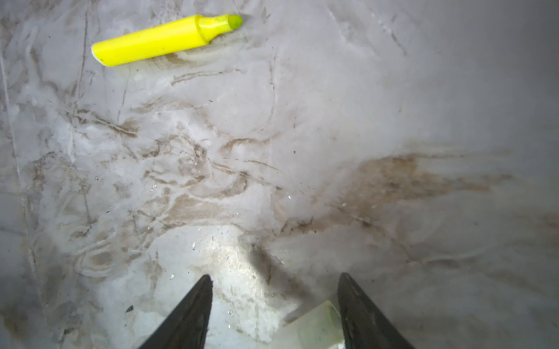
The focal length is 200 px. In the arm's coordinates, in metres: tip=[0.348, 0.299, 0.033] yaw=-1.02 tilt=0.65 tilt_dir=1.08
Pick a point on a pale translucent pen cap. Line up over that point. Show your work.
Pale translucent pen cap: at (314, 328)
Spot straight below the gripper: (282, 272)
Error right in the picture ≈ 0.017 m
Error up in the picture ≈ -0.024 m
Picture right, in the arm's axes = (cos(yaw), sin(yaw)) = (cos(-1.02), sin(-1.02)) = (0.523, -0.852)
Picture up, in the arm's axes = (-sin(yaw), cos(yaw)) = (0.852, 0.523)
Move = error right * picture right + error up * picture up = 0.017 * (0.523, -0.852) + (-0.024) * (0.852, 0.523) = (-0.012, -0.027) m
Target = tip + move = (0.348, 0.299) + (-0.012, -0.027) = (0.336, 0.272) m
Length of the move = sqrt((-0.012)^2 + (-0.027)^2) = 0.030 m
Lined up already (within 0.02 m)? 0.030 >= 0.02, so no
